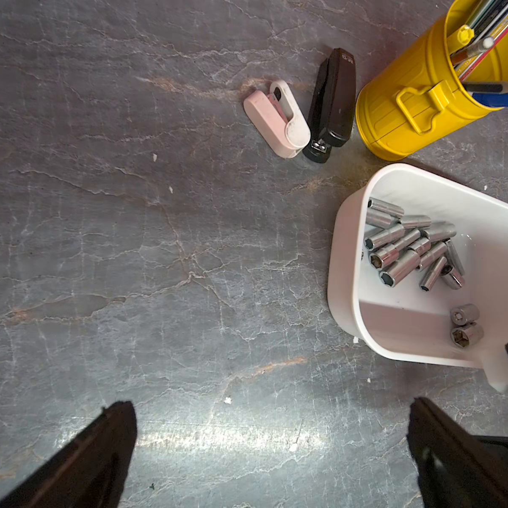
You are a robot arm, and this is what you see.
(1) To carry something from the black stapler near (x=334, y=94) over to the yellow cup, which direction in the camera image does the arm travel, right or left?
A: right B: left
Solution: A
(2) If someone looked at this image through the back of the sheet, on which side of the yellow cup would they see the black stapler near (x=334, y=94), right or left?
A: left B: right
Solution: B
